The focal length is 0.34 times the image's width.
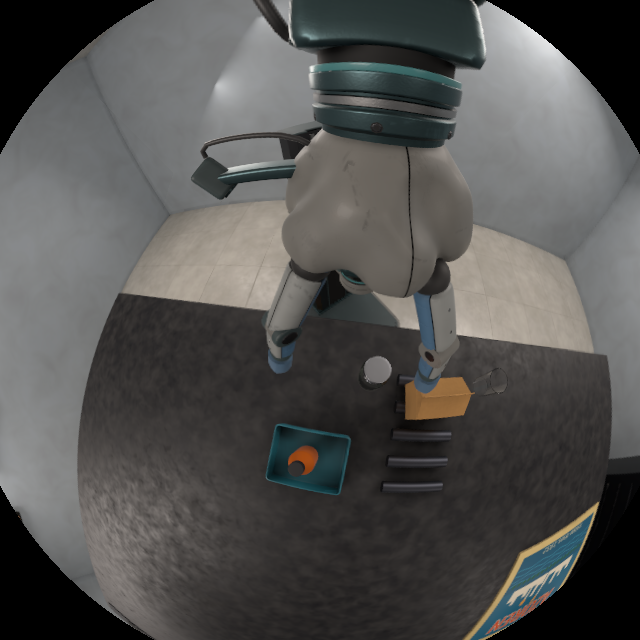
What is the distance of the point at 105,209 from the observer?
1.397m

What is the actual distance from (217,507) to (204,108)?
2.751 metres

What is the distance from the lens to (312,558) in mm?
329

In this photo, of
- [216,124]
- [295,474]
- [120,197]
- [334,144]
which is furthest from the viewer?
[120,197]

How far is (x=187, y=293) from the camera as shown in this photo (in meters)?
1.768

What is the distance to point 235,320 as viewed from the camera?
2.138 ft

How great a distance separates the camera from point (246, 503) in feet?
1.362

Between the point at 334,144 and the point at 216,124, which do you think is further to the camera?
the point at 216,124

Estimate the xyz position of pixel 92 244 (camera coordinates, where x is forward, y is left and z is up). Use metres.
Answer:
(1.365, 2.570, 0.853)

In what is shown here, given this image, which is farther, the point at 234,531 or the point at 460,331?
the point at 460,331

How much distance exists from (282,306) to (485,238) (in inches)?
103.63

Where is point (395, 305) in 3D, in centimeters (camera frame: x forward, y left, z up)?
(153.3, -55.7, 10.7)

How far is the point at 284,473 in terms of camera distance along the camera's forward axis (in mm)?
450

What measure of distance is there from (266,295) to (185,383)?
45.63 inches

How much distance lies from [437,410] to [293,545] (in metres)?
0.523

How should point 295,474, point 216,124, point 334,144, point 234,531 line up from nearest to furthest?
point 334,144 → point 295,474 → point 234,531 → point 216,124

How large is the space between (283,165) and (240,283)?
70.68 inches

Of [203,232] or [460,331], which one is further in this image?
[203,232]

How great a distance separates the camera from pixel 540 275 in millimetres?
1536

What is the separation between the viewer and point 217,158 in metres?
1.703

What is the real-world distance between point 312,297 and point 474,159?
2.307 metres

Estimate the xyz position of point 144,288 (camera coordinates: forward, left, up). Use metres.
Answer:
(1.890, 1.998, 0.359)

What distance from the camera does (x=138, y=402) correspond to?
1.805 ft
